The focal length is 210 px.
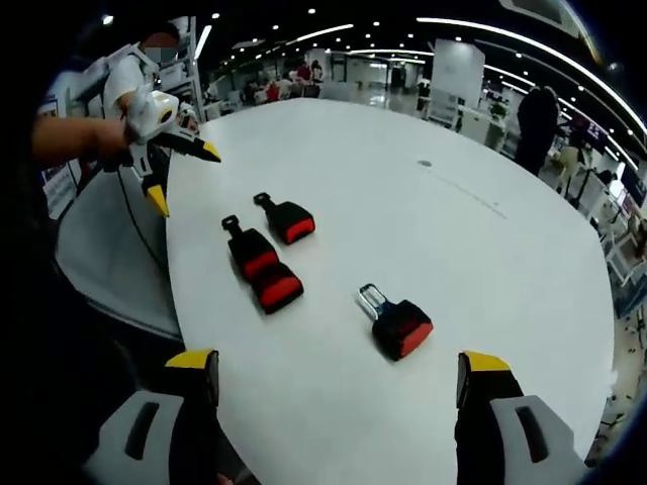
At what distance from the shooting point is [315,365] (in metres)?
0.190

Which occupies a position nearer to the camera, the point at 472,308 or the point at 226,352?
the point at 226,352

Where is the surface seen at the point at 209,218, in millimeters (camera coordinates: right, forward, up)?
(-226, 356, 59)

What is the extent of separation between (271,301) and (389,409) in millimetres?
164

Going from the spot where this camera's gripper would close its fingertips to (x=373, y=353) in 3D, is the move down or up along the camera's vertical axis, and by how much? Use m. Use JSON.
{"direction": "down", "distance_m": 0.043}

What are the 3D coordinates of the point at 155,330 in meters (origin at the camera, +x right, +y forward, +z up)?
(-0.209, 0.179, -0.097)

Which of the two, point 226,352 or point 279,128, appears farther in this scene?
point 279,128

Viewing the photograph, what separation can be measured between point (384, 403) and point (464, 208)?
0.376 meters

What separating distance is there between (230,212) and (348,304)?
273 mm

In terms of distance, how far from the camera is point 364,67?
376.2 cm

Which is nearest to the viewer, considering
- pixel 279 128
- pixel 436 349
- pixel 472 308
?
pixel 436 349

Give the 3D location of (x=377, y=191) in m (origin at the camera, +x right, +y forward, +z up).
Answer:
(0.092, 0.397, 0.114)

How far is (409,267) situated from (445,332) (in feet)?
0.328

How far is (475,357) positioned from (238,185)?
495 mm

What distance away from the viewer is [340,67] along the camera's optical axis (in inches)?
154.70

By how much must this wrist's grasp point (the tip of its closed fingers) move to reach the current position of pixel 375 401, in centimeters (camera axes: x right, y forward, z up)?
(3.9, 3.6, -8.1)

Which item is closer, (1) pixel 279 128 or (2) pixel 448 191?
(2) pixel 448 191

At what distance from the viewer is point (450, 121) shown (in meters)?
2.312

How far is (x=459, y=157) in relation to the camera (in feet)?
1.861

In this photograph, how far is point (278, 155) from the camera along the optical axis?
545 millimetres

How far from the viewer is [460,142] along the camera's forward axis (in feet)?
2.285

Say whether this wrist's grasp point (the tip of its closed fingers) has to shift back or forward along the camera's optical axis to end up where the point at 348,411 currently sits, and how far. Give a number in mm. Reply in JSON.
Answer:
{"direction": "forward", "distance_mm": 31}

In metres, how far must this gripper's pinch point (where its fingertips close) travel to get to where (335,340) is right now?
0.089

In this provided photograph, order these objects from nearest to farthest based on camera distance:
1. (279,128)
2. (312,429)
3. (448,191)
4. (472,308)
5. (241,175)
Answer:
(312,429) → (472,308) → (448,191) → (241,175) → (279,128)

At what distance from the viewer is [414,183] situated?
0.423 metres

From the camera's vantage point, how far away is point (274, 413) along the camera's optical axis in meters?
0.154

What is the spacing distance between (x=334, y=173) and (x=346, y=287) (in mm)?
292
